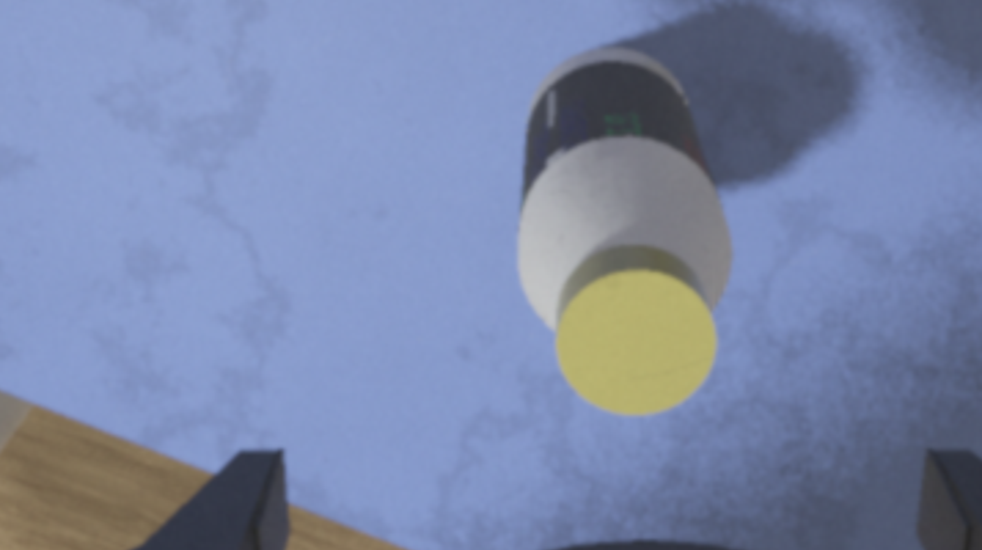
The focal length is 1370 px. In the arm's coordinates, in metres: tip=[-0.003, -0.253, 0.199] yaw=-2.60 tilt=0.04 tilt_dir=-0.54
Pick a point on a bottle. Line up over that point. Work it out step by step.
Bottle: pixel (623, 232)
Where the gripper would land: (586, 210)
Gap right in the image ~ 0.007 m
Gap up in the image ~ -0.001 m
Image right, in the arm's axes = (cos(yaw), sin(yaw)) = (cos(-2.60), sin(-2.60)) = (-0.857, -0.516)
Image up, in the arm's axes = (-sin(yaw), cos(yaw)) = (0.516, -0.857)
Move = gap right * image right + gap up * image up = 0.007 * (-0.857, -0.516) + (-0.001) * (0.516, -0.857) = (-0.007, -0.003) m
New position = tip + move = (-0.003, -0.253) + (-0.007, -0.003) = (-0.010, -0.256) m
Length of the move = sqrt((-0.007)**2 + (-0.003)**2) = 0.008 m
Lined up to begin with (within 0.02 m)? 0.008 < 0.02, so yes
